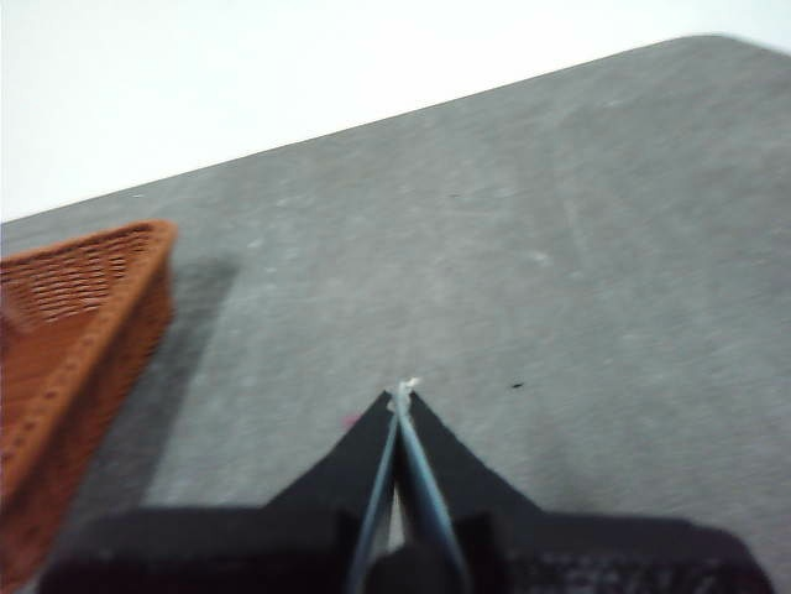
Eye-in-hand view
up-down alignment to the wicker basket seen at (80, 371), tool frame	7.1 centimeters down
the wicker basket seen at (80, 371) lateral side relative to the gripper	Left
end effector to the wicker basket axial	14.4 centimeters
